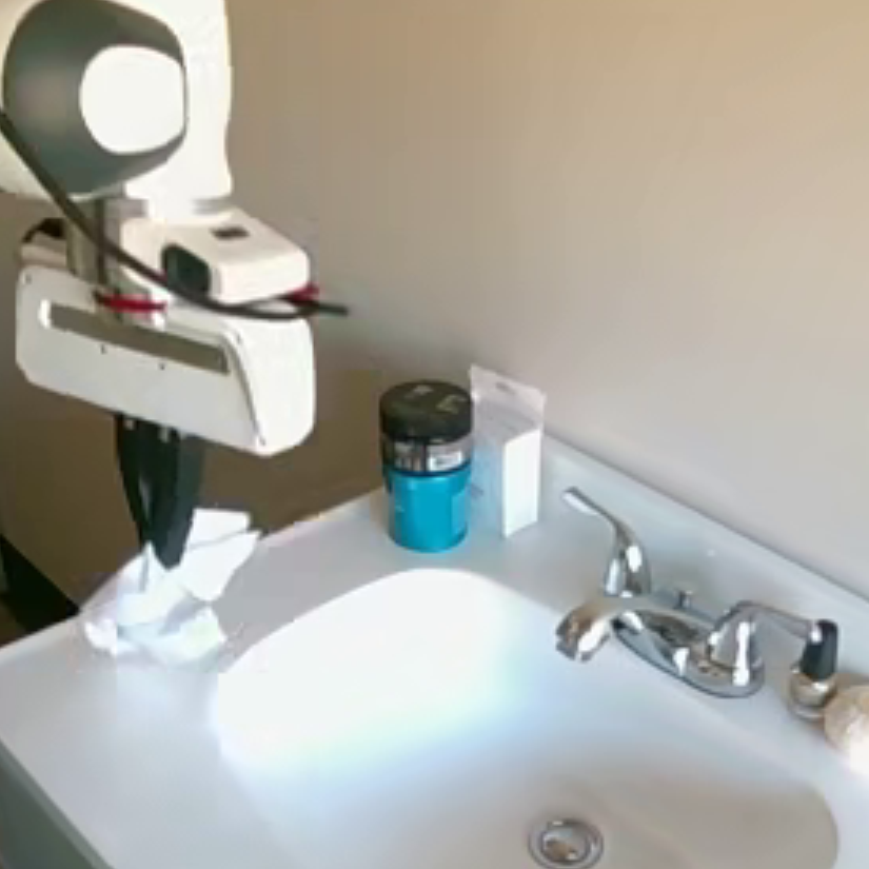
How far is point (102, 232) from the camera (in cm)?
63.2
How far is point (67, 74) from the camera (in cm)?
52.3
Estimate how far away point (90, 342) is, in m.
0.699
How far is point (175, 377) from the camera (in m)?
0.671
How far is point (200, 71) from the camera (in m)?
0.615
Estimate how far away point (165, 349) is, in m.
0.672
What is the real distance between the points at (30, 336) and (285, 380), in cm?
18.4
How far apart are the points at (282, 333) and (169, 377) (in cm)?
7.5
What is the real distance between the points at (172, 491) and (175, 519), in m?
0.021
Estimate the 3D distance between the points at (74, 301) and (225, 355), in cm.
11.2
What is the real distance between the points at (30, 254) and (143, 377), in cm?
11.8
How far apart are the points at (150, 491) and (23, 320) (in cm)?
12.3
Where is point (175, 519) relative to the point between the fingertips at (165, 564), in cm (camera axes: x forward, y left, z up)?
-2.5, -1.3, 2.5
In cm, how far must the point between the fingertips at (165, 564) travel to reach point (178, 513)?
4.1
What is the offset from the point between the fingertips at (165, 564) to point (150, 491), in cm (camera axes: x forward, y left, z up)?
-2.9, 0.1, 4.2
